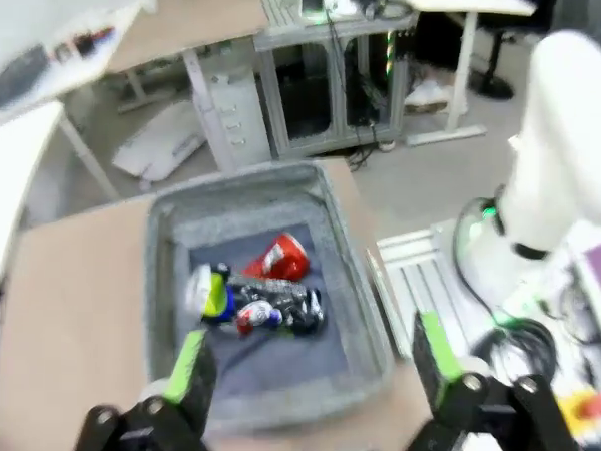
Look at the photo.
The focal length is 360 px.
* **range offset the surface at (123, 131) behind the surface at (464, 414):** 2.07 metres
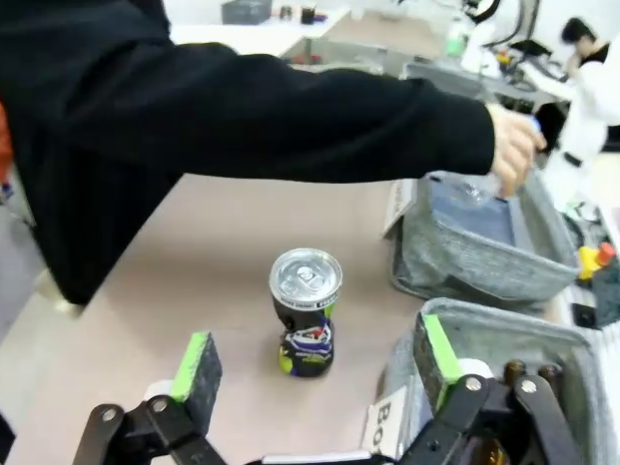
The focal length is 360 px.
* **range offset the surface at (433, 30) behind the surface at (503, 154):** 1.74 metres
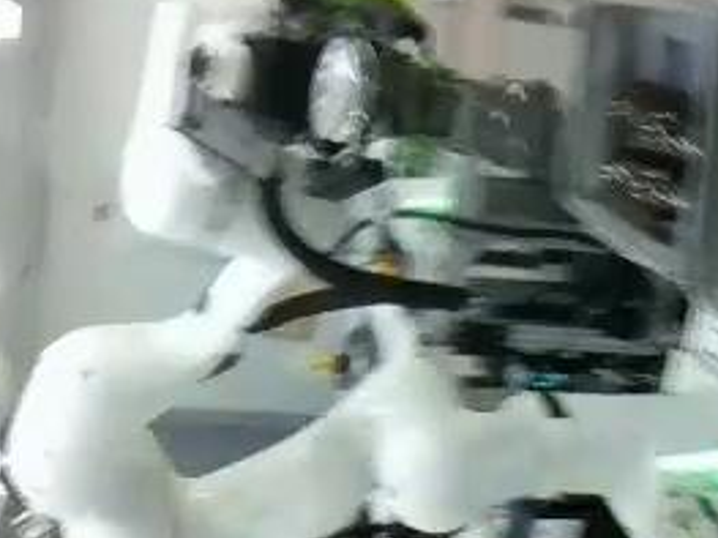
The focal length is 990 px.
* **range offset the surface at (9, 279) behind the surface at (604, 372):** 2.14 metres
